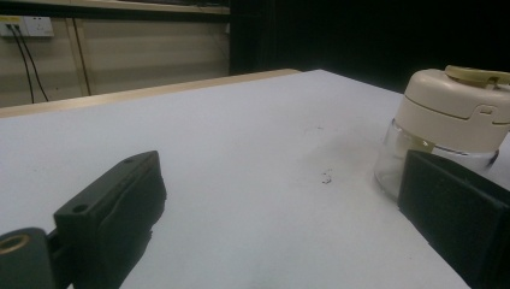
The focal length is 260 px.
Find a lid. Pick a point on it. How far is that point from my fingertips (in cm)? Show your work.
Where the fingertips would meet: at (277, 162), depth ≈ 11.4 cm
Lid: at (454, 111), depth ≈ 20.2 cm
Ahead = object depth - fingertip depth = 20.2 - 11.4 = 8.8 cm
Right of the fingertips ≈ 14.5 cm
Down from the fingertips ≈ -3.3 cm
Total distance = √(ahead² + right² + down²) = √(8.8² + 14.5² + (-3.3)²) = 17.3 cm
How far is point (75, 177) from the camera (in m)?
0.235
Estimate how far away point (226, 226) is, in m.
0.206
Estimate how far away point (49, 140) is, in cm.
28.2
